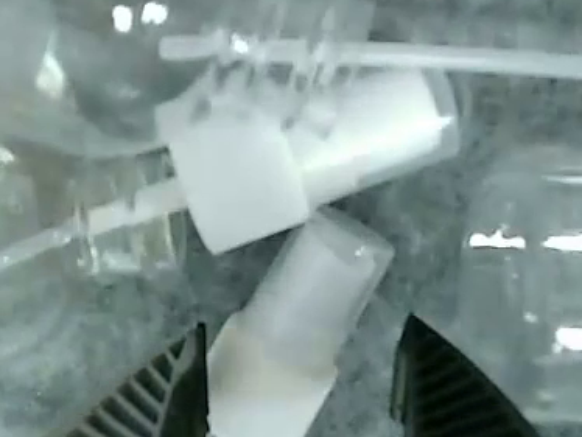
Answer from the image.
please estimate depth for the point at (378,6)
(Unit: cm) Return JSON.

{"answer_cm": 11.6}

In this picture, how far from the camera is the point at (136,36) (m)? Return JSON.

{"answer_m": 0.117}

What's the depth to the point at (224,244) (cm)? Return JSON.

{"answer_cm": 11.5}

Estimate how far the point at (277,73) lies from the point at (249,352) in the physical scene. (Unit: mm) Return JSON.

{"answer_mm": 47}

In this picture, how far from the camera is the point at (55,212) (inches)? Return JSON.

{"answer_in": 5.0}

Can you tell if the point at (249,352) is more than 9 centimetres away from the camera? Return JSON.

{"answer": true}

